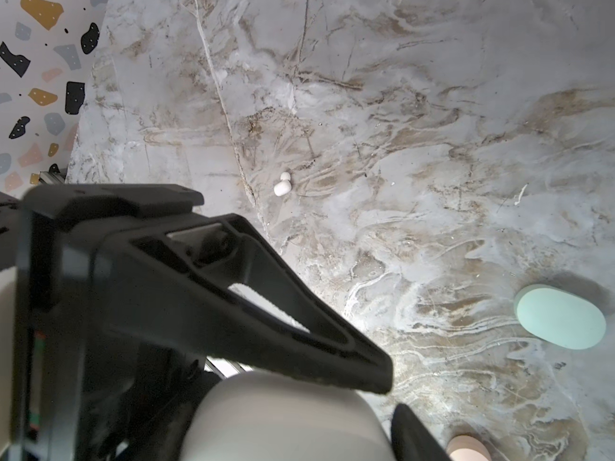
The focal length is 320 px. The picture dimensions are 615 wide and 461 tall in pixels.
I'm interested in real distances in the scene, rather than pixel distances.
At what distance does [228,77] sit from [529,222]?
0.367 m

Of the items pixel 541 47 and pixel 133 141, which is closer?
pixel 541 47

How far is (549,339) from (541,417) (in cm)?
8.1

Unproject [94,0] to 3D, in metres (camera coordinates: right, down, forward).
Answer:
(-0.362, -0.364, 0.530)

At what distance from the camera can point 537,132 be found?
288 mm

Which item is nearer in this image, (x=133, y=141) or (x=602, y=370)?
(x=602, y=370)

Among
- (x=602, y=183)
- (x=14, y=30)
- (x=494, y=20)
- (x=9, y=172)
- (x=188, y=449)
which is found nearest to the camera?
(x=188, y=449)

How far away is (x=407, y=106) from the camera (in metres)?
0.327

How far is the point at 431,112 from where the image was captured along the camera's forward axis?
1.047ft

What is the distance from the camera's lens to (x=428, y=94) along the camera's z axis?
12.57 inches

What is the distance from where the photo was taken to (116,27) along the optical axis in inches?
19.03

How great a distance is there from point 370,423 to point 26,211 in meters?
0.106

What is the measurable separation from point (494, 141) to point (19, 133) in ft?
2.336

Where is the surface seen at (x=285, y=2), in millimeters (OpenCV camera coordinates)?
(-27, -246, 373)

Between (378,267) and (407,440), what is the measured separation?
0.271 m

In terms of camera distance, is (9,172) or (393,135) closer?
(393,135)

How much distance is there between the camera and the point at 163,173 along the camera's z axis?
1.513ft

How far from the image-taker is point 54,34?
50.7 centimetres

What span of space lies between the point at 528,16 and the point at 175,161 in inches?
16.63

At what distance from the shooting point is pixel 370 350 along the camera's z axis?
0.100m

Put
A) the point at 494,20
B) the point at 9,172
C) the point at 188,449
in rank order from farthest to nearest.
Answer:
the point at 9,172 → the point at 494,20 → the point at 188,449

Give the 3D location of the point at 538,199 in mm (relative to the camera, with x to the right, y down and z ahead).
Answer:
(202, -25, 290)

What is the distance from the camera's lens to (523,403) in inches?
11.82
